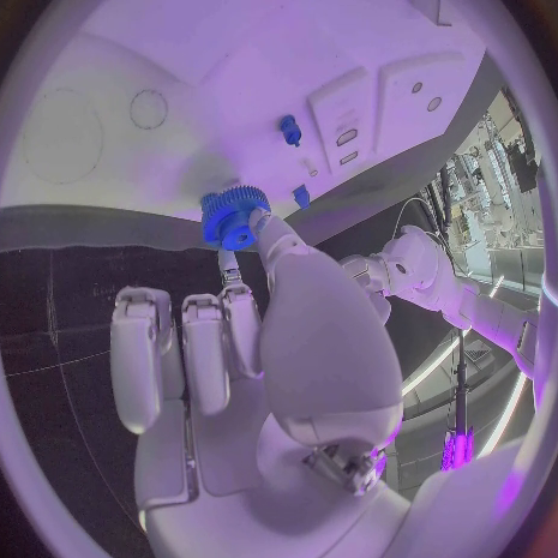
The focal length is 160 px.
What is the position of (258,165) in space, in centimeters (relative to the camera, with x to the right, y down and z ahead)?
(-2.0, -9.1, 14.5)

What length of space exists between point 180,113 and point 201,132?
0.068 feet

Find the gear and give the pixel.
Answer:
(235,216)

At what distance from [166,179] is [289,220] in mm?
237

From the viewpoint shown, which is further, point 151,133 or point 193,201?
point 193,201

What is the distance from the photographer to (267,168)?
6.09 inches

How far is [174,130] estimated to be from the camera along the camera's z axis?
7.6 centimetres

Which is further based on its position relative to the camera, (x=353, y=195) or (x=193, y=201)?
(x=353, y=195)

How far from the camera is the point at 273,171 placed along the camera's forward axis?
6.38 inches

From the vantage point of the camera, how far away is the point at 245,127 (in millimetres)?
101

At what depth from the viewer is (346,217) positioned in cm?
45.1

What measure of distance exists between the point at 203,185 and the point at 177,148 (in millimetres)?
49

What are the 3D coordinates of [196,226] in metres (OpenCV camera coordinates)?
(-0.112, -0.058, 0.198)

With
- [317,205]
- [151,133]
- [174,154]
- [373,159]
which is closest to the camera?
[151,133]

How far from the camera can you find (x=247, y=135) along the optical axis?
0.108 meters

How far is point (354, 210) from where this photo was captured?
0.411m

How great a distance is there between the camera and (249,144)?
117 millimetres

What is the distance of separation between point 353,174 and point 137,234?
1.026ft
